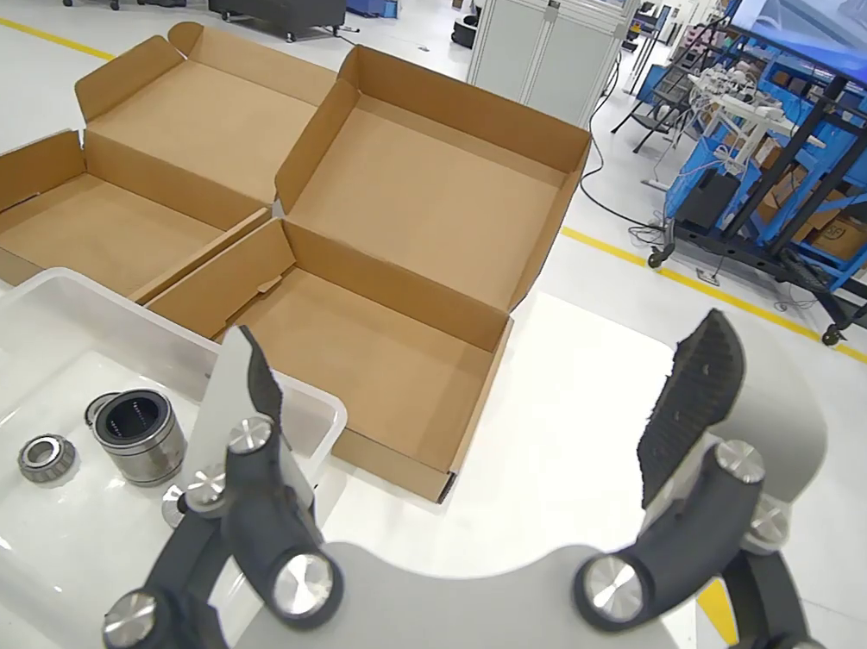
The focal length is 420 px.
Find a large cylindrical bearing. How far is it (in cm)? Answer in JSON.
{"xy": [135, 427], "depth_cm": 32.3}
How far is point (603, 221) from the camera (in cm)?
227.7
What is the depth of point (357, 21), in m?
4.18
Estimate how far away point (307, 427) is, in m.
0.36
